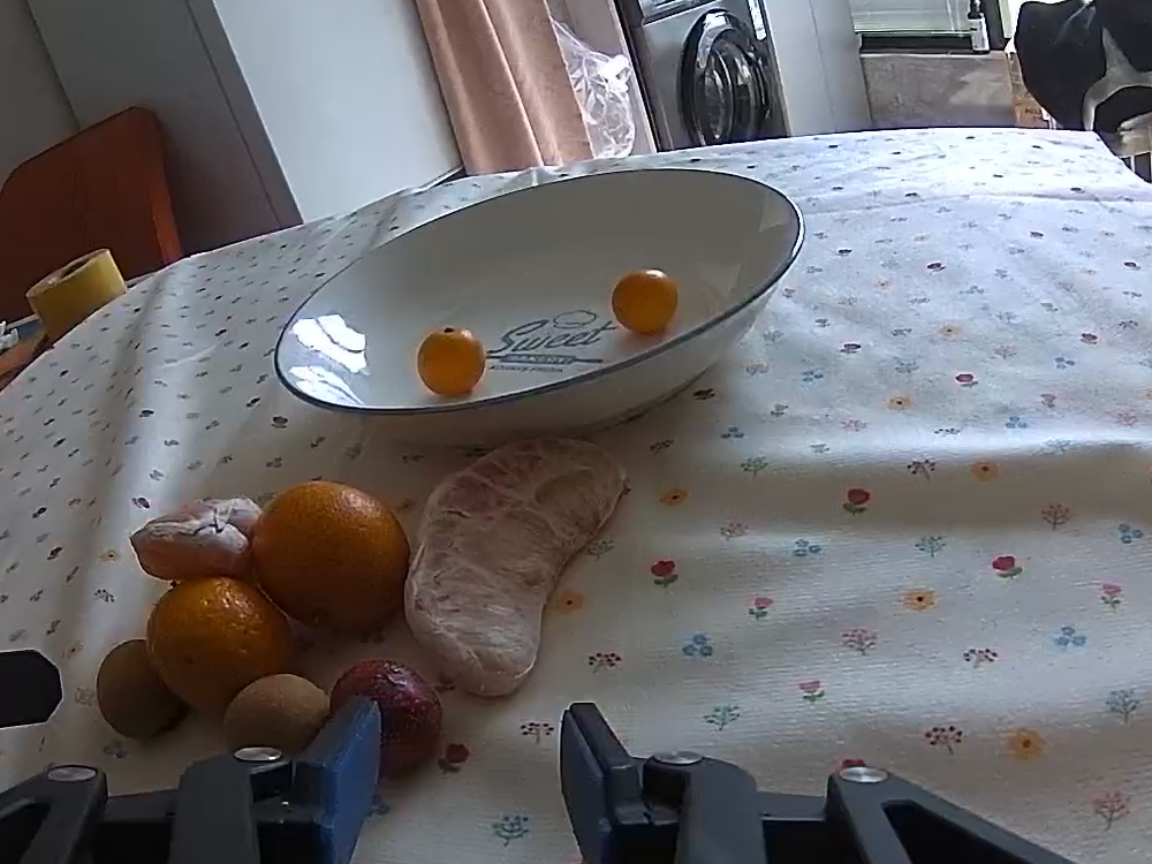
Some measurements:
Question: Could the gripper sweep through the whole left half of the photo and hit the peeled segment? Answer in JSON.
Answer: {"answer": "yes"}

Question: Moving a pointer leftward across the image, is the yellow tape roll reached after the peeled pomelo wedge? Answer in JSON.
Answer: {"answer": "yes"}

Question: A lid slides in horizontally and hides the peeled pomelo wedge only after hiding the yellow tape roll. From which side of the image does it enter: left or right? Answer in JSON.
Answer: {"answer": "left"}

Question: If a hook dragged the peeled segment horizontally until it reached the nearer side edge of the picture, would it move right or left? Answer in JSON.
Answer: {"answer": "left"}

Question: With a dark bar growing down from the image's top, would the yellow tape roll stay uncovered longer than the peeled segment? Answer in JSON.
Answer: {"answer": "no"}

